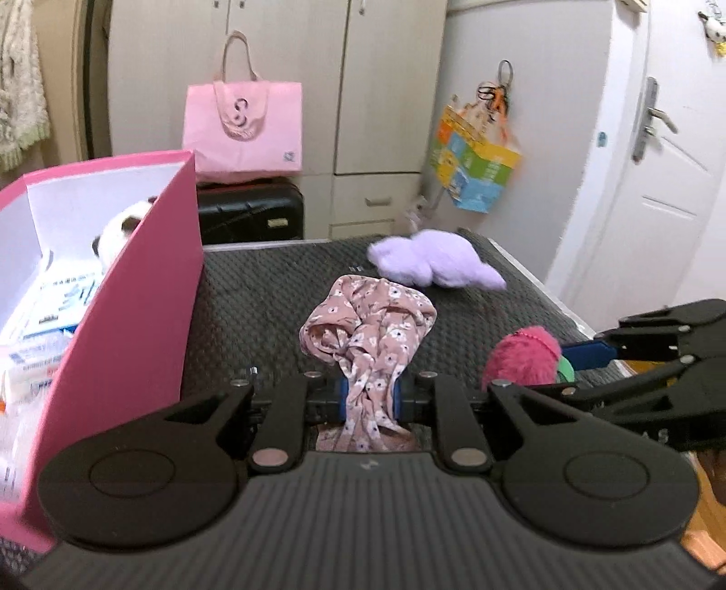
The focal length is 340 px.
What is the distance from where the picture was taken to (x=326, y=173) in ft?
3.513

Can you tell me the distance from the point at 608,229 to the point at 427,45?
0.816m

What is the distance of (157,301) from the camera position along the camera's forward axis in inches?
6.19

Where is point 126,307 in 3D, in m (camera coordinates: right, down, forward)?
(-0.099, 0.011, 0.114)

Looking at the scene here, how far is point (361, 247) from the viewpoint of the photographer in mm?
365

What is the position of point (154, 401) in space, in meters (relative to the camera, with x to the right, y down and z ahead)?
(-0.104, 0.059, 0.134)

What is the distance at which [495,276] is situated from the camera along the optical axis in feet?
0.958

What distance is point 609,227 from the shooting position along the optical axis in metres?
0.694

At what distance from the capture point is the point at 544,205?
0.718 metres

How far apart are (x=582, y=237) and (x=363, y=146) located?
0.735 m

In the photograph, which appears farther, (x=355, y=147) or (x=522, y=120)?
(x=355, y=147)

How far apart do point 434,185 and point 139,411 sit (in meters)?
1.181

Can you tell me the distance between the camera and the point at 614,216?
2.226ft

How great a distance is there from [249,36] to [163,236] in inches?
34.59

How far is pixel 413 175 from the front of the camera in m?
1.213

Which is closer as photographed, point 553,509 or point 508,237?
point 553,509

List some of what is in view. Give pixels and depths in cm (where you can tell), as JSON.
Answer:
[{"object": "dark quilted mat", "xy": [254, 309], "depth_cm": 26.5}, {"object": "open pink box", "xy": [136, 291], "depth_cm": 12.6}, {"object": "white door", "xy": [658, 159]}, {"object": "panda plush", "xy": [118, 232], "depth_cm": 19.0}, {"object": "pink floral cloth", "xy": [367, 327], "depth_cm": 14.1}]
